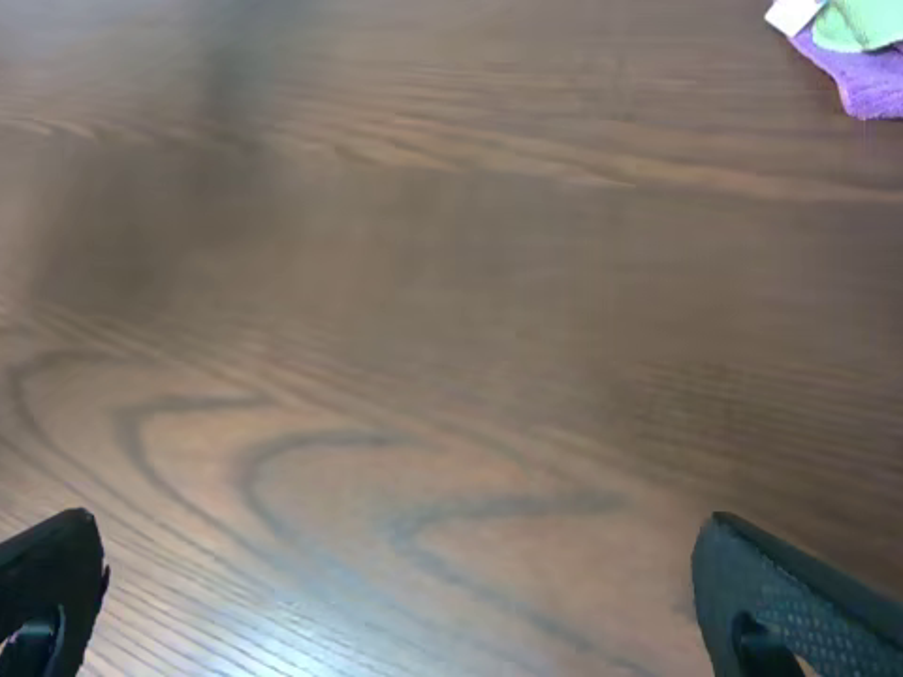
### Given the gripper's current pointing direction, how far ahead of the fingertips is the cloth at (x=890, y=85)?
271 millimetres

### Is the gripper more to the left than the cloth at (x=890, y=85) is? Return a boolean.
true

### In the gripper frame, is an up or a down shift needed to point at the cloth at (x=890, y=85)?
up

